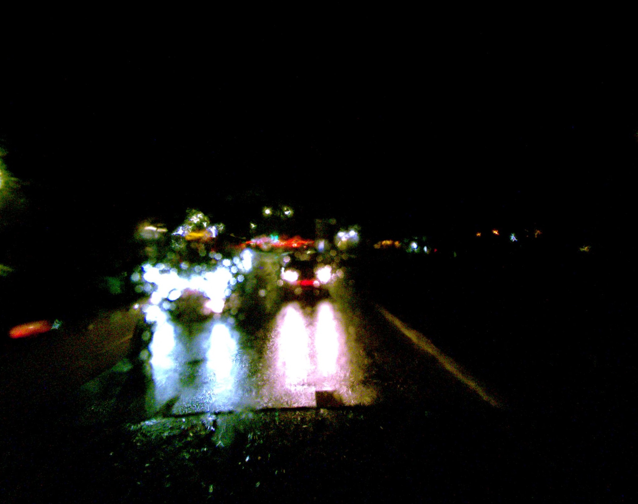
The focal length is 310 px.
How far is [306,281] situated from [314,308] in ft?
3.28

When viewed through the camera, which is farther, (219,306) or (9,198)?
(9,198)

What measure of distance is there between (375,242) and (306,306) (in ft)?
214

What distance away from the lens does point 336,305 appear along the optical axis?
8.95 meters

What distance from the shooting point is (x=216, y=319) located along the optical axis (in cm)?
768

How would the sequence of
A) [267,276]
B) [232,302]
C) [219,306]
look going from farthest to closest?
1. [267,276]
2. [232,302]
3. [219,306]

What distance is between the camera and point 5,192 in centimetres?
1182

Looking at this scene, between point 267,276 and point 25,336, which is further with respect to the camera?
point 267,276

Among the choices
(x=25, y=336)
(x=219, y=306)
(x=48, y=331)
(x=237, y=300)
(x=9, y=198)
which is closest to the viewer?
(x=48, y=331)

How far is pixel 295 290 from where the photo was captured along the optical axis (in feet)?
33.3

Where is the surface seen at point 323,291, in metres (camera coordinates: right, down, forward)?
(0.13, 1.31, 10.28)

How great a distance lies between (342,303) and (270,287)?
17.1ft

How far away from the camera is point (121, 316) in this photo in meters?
3.84

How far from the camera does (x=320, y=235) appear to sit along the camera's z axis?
41.9 meters

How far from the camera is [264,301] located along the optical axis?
33.2ft

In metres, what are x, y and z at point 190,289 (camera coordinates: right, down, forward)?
(-3.44, 0.99, 8.10)

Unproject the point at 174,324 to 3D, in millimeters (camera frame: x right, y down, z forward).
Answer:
(-3716, 1834, 7774)

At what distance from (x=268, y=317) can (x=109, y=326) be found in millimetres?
4398

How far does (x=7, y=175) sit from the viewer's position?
13.2 m

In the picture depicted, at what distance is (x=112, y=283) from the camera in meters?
4.05

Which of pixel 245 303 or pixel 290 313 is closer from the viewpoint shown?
pixel 290 313

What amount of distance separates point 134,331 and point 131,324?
21 cm

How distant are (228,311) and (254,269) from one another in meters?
16.6
